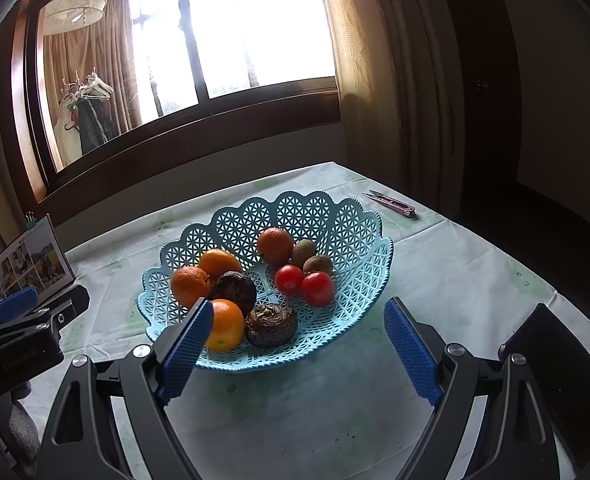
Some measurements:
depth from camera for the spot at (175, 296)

approximately 197 mm

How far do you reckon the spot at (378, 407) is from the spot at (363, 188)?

approximately 339 mm

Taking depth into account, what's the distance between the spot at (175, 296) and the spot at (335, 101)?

approximately 803 mm

